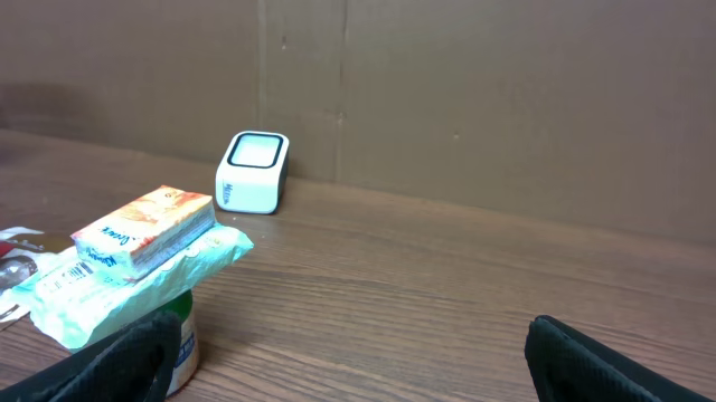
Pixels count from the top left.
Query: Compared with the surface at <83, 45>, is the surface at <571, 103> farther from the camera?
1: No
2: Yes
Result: 1
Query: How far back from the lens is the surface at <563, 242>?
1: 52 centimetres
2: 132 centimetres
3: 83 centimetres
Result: 1
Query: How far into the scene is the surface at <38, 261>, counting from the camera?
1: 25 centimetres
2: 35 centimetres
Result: 2
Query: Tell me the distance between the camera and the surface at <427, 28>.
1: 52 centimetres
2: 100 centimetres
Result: 1
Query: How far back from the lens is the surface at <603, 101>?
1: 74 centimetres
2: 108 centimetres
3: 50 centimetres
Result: 3
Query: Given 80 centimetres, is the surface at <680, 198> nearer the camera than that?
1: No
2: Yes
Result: 2
